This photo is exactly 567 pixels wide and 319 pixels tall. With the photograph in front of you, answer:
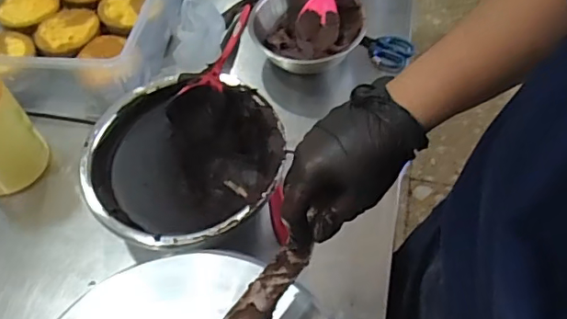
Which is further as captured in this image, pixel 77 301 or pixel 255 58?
pixel 255 58

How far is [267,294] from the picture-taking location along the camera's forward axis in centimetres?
41.3

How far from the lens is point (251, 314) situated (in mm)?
406

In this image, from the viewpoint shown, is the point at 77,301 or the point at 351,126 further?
the point at 77,301

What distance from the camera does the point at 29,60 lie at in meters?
0.66

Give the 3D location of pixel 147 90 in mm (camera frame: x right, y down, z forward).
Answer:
(-171, -87, 669)

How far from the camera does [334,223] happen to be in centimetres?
41.1

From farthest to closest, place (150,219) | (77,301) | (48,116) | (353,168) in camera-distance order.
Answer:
(48,116) → (150,219) → (77,301) → (353,168)

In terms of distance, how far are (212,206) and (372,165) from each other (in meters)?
0.35

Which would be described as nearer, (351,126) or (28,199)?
(351,126)

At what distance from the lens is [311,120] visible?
0.75 m

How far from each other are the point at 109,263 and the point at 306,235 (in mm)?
328

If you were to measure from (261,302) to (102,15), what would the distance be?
0.56 m

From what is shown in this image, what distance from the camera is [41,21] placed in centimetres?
78.1

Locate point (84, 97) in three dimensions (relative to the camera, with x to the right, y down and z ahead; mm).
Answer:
(-288, -89, 767)

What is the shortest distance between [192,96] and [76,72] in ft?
0.53

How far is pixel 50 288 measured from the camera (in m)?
0.63

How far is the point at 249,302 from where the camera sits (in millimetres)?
414

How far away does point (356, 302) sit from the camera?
60.2 centimetres

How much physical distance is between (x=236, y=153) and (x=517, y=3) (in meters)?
0.38

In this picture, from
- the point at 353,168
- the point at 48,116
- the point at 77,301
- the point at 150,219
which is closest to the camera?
the point at 353,168

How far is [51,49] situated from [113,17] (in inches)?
3.84

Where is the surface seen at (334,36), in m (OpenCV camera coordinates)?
(0.075, -0.184, 0.795)
